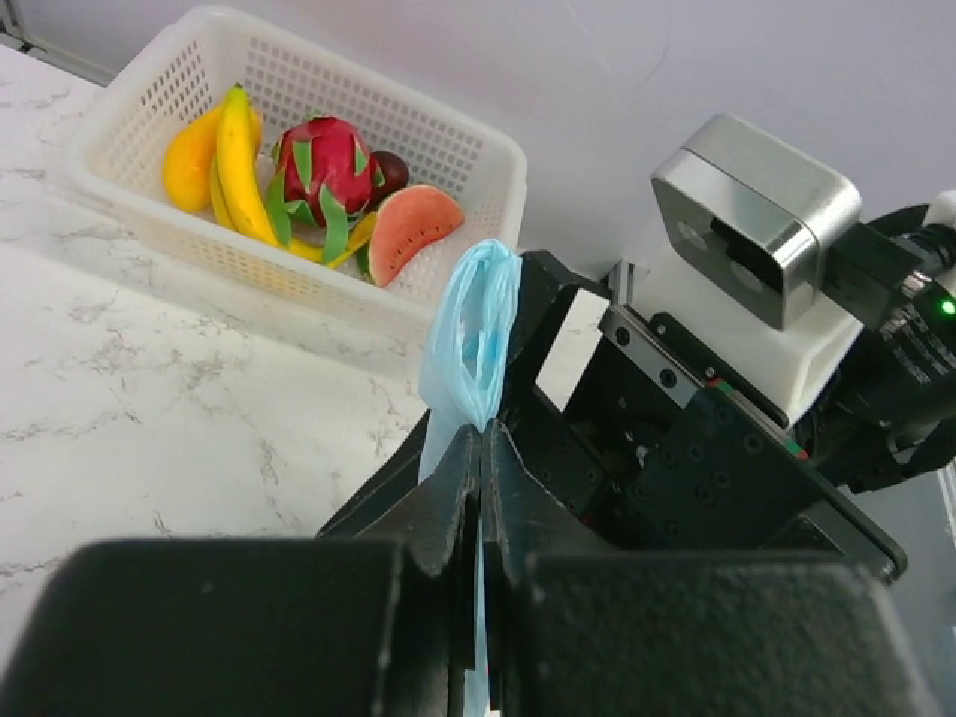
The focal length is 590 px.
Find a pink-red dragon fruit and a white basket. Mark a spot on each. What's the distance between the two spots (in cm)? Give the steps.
Pink-red dragon fruit: at (326, 168), depth: about 51.8 cm
White basket: at (217, 48), depth: about 56.0 cm
Difference across the image: about 17.6 cm
Depth difference = 56.0 - 51.8 = 4.2 cm
Distance = sqrt(difference across the image^2 + depth difference^2) = sqrt(17.6^2 + 4.2^2) = 18.1 cm
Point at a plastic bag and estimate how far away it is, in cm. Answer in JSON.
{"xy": [466, 350], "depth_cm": 14.1}
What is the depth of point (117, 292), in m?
0.492
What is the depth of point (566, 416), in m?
0.216
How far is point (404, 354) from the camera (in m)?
0.570
